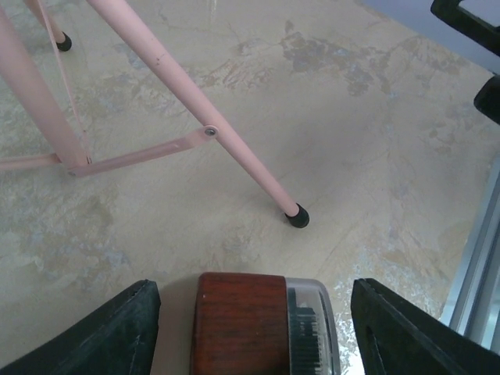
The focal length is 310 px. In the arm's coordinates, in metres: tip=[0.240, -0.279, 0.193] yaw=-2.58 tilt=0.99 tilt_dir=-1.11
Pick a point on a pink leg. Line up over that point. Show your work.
Pink leg: pixel (19, 73)
Where the gripper would land: (255, 296)
Error right in the image ~ -0.129 m
Error up in the image ~ 0.123 m
Image right, in the arm's axes = (cos(yaw), sin(yaw)) = (cos(-2.58), sin(-2.58)) = (-0.846, -0.533)
Image up, in the arm's axes = (-sin(yaw), cos(yaw)) = (0.533, -0.846)
Move = error right * image right + error up * image up = -0.129 * (-0.846, -0.533) + 0.123 * (0.533, -0.846) = (0.175, -0.035) m
Target = tip + move = (0.240, -0.279) + (0.175, -0.035) = (0.415, -0.314) m
Distance to move = sqrt(0.175**2 + (-0.035)**2) = 0.178 m
Lined up before the move (within 0.02 m)? 0.178 >= 0.02, so no
